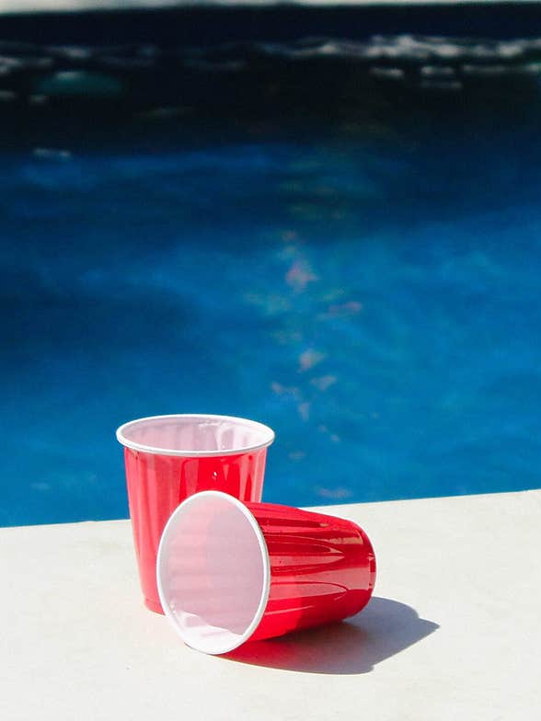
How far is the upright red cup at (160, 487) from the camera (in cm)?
241.4
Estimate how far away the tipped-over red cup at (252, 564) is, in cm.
238.4
